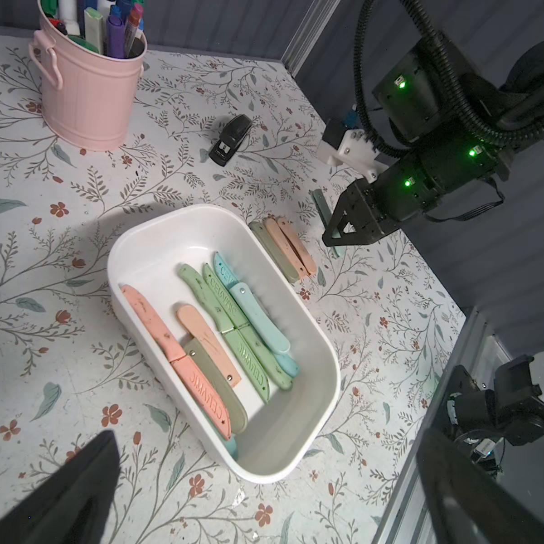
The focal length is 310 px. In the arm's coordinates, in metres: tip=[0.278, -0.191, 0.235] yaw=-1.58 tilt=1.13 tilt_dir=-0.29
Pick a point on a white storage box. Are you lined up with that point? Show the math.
White storage box: at (196, 231)
Spot straight below the gripper: (133, 471)
Error right in the image ≈ 0.013 m
Error up in the image ≈ 0.225 m
Image right, in the arm's axes = (cos(yaw), sin(yaw)) = (cos(-1.58), sin(-1.58)) = (-0.009, -1.000)
Image up, in the arm's axes = (-sin(yaw), cos(yaw)) = (1.000, -0.009)
Move = error right * image right + error up * image up = 0.013 * (-0.009, -1.000) + 0.225 * (1.000, -0.009) = (0.225, -0.015) m
Target = tip + move = (0.278, -0.191) + (0.225, -0.015) = (0.503, -0.206) m
Distance to move = sqrt(0.225^2 + (-0.015)^2) = 0.225 m
Lined up (within 0.02 m)? 0.225 >= 0.02, so no
